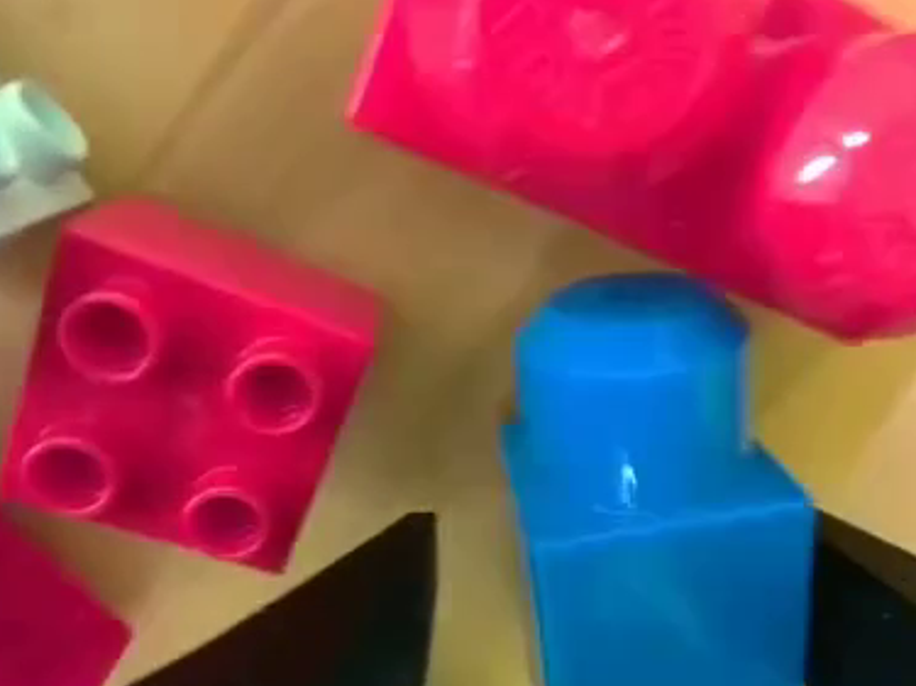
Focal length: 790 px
Operator: Reading the scene left to right like a line of text, which comes first, the blue block seen at (653, 555) or the tray among red blocks?
Robot: the tray among red blocks
Operator: If a hand at the photo's centre reaches for the tray among red blocks, does it go left or right?
Robot: left
Operator: If objects in the photo were listed from top to bottom, which of the blue block seen at (653, 555) or the tray among red blocks would come later?
Robot: the blue block
Operator: If a level laser beam moves downward across the image from its top, which of the blue block seen at (653, 555) or the tray among red blocks does it cross first?
Robot: the tray among red blocks
